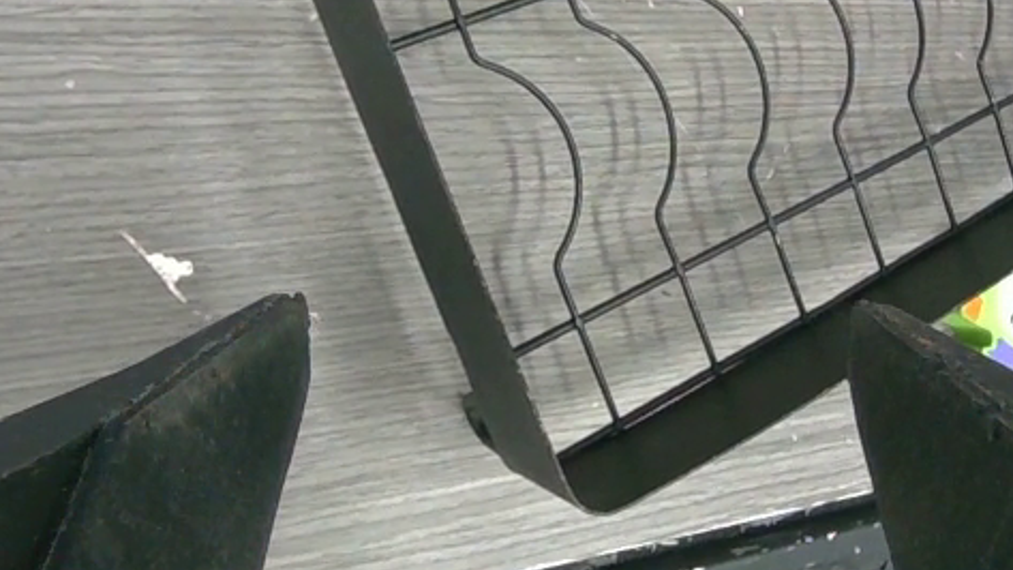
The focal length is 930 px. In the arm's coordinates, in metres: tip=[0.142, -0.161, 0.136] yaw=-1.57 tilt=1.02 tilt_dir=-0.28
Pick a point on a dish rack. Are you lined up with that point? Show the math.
Dish rack: pixel (397, 127)
Going straight down, the gripper lands at: (456, 319)
Error right in the picture: about -0.013 m
Error up in the picture: about 0.043 m
Picture right, in the arm's axes = (cos(yaw), sin(yaw)) = (cos(-1.57), sin(-1.57)) = (0.001, -1.000)
Picture up, in the arm's axes = (-sin(yaw), cos(yaw)) = (1.000, 0.001)
Move = error right * picture right + error up * picture up = -0.013 * (0.001, -1.000) + 0.043 * (1.000, 0.001) = (0.043, 0.013) m
New position = tip + move = (0.142, -0.161) + (0.043, 0.013) = (0.185, -0.148) m
Distance to move = sqrt(0.043^2 + 0.013^2) = 0.045 m
Lined up (within 0.02 m)? 0.045 >= 0.02, so no
